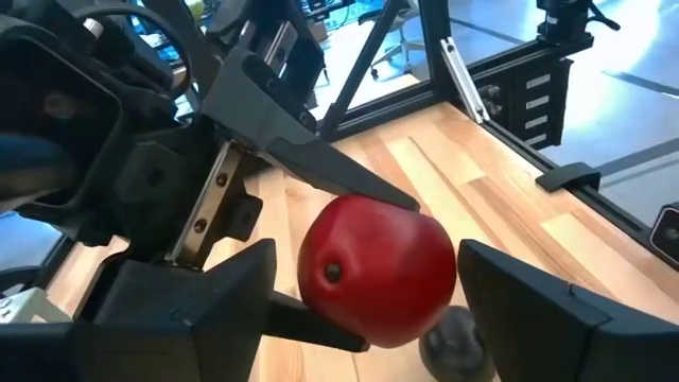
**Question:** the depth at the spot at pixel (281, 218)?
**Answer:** approximately 49.9 cm

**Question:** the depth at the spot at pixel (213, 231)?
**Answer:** approximately 15.1 cm

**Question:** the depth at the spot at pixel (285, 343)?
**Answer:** approximately 33.5 cm

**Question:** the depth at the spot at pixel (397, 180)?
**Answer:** approximately 48.7 cm

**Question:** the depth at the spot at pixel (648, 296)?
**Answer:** approximately 27.1 cm

